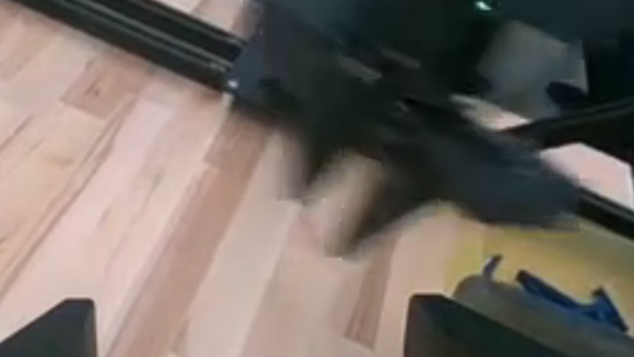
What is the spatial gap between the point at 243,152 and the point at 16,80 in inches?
8.12

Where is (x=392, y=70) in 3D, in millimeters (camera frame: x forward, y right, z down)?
(322, 28, -42)

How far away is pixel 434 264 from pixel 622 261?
0.505 feet

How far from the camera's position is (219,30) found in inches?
31.40

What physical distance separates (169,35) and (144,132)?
137 millimetres

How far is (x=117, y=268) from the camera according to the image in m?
0.55

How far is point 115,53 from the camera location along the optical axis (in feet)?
2.42

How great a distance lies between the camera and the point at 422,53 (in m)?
0.32

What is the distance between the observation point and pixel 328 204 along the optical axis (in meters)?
0.69

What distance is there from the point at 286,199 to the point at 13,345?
1.933ft

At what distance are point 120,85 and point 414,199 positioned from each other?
1.369ft

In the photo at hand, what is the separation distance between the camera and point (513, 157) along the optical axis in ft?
1.06

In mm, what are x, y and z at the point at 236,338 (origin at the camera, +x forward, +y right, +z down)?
(548, -57, 109)

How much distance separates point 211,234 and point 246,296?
0.06 metres

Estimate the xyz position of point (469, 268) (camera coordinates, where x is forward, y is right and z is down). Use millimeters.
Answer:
(640, 113, 69)

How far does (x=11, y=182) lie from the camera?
571mm

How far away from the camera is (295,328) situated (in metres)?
0.58

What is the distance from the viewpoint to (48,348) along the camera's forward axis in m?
0.08
